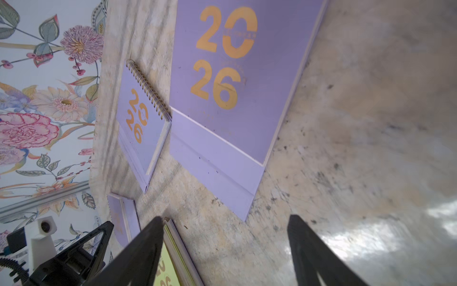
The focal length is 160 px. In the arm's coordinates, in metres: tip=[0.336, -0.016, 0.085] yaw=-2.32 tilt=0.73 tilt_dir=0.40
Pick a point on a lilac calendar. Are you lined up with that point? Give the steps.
Lilac calendar: pixel (243, 44)
Spot straight below the gripper: (274, 181)
Offset right in the picture ≈ -0.028 m
Offset up in the picture ≈ 0.115 m
Picture right, in the arm's axes = (cos(yaw), sin(yaw)) = (cos(-2.32), sin(-2.32)) = (-0.681, -0.732)
Picture up, in the arm's axes = (-sin(yaw), cos(yaw)) = (0.732, -0.681)
Move = offset right * picture right + offset up * picture up = -0.028 * (-0.681, -0.732) + 0.115 * (0.732, -0.681) = (0.103, -0.058) m
Goal = tip + move = (0.336, -0.016) + (0.103, -0.058) = (0.439, -0.074) m
Distance to move = sqrt(0.103^2 + (-0.058)^2) = 0.118 m
Lined up (within 0.02 m)? 0.118 >= 0.02, so no
